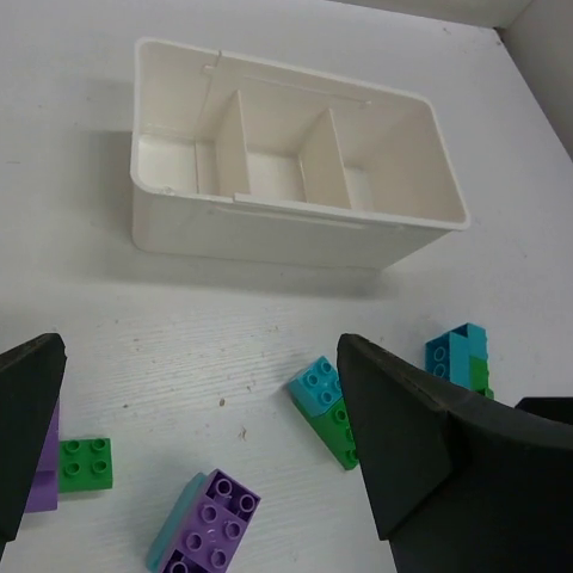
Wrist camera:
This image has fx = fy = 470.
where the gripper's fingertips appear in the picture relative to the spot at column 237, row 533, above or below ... Above.
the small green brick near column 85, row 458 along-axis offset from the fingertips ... 0.8 inches.
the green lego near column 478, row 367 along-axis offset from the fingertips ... 4.6 inches.
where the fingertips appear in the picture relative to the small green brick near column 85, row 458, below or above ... Above.
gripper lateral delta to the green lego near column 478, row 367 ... Right 8.7 inches.
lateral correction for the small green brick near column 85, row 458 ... Left.
